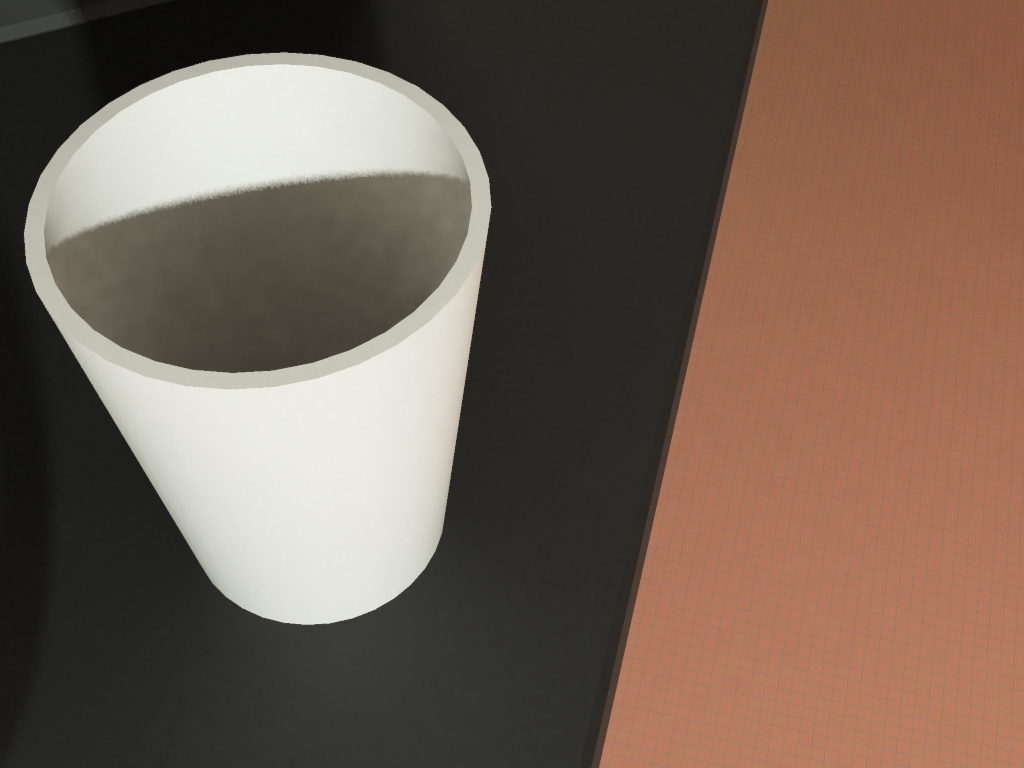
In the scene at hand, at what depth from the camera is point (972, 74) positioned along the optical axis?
137.8 centimetres

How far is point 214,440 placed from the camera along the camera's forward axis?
0.233 meters

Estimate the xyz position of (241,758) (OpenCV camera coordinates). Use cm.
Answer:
(-4.9, 6.7, 27.8)

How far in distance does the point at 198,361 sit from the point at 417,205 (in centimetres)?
5.7

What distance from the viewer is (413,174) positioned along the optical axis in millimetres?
266

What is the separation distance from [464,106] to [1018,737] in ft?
2.476

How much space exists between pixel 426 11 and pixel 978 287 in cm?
90.8

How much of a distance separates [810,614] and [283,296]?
0.807 meters

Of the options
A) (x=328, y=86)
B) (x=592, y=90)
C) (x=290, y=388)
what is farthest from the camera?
(x=592, y=90)

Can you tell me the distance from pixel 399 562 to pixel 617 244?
0.342 ft

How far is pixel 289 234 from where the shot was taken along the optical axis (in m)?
0.287

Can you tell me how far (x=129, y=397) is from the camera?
9.06 inches

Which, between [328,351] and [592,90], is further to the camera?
[592,90]

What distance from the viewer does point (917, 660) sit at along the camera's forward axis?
1.025 m

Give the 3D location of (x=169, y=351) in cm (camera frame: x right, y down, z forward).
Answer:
(-6.3, -0.6, 28.6)

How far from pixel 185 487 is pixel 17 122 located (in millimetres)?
166

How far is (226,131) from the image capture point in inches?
10.58

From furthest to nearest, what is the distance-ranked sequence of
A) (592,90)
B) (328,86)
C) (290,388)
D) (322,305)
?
1. (592,90)
2. (322,305)
3. (328,86)
4. (290,388)

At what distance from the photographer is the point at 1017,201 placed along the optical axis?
1.282 metres

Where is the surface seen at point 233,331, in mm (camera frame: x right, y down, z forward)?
(-54, -10, 298)

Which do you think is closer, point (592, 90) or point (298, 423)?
point (298, 423)

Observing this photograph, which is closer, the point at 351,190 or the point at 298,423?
the point at 298,423

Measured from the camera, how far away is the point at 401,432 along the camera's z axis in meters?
0.246
